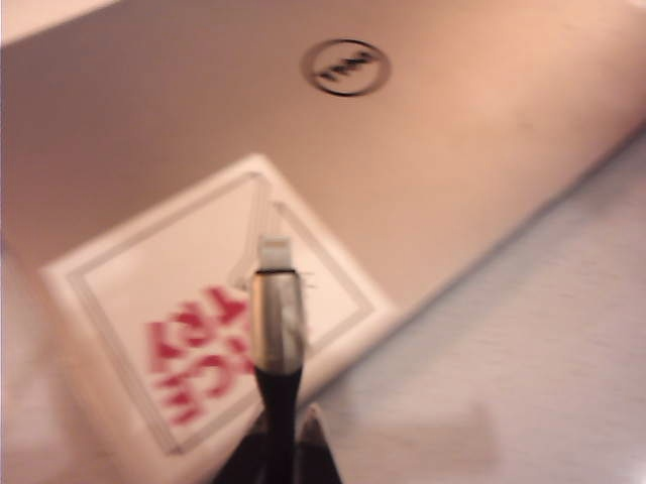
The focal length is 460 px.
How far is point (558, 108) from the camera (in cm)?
21.6
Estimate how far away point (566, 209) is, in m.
0.213
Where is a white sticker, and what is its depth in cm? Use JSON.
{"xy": [151, 294], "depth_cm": 16.4}
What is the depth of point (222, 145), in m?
0.198
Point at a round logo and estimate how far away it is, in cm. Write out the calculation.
Location: (339, 66)
Edges: (302, 68), (390, 68)
Apparent span = 390 - 302 = 88 px
True span ≈ 4.3 cm
Distance = focal length × true span / apparent span = 460 × 4.3 / 88 = 22.5 cm
